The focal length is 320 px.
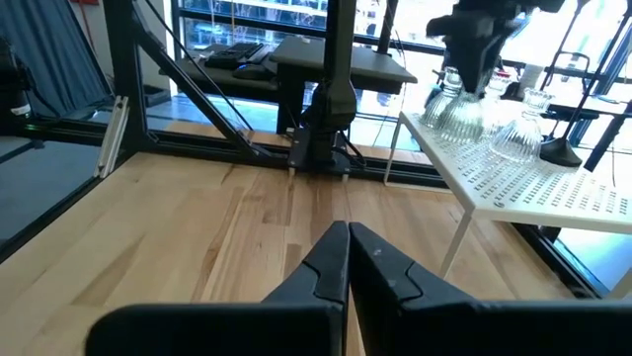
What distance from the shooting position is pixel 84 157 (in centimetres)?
58.7

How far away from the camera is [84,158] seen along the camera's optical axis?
22.95 inches

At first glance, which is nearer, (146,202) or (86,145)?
(146,202)

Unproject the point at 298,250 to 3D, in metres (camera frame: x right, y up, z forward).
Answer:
(-0.032, -0.101, 0.446)

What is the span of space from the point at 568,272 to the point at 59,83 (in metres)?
3.270

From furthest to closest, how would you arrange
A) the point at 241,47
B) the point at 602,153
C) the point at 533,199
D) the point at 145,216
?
the point at 602,153 > the point at 241,47 > the point at 145,216 > the point at 533,199

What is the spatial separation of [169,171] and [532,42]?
3836 mm

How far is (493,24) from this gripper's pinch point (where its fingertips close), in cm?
34.5

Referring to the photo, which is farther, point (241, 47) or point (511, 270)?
point (241, 47)

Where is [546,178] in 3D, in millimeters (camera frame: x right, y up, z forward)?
(285, 0, 402)

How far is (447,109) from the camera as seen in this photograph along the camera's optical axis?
49.6 centimetres

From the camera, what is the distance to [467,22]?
0.324 m

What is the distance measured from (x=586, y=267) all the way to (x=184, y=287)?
56.6 centimetres

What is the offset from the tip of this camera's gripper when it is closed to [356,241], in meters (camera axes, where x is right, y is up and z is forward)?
(-0.001, 0.001, -0.022)

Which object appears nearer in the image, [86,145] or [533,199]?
[533,199]

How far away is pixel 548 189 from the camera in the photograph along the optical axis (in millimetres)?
374

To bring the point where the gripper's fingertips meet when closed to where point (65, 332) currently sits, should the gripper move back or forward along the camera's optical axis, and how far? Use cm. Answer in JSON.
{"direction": "forward", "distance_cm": 18.9}

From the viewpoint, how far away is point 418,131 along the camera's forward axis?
493mm

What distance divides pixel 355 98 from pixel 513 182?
0.301m

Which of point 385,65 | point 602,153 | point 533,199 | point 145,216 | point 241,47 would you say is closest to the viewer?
point 533,199

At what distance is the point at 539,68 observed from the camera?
2.044 metres

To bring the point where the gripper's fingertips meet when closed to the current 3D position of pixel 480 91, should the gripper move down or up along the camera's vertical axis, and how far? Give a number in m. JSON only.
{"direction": "up", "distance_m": 0.134}

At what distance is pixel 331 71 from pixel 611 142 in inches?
122.74

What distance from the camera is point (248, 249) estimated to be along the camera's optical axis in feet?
1.421

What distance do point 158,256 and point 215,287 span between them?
0.295 feet

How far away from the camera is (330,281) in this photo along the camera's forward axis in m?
0.065

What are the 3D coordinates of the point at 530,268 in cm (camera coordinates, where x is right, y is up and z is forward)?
(31.9, -13.8, 48.4)
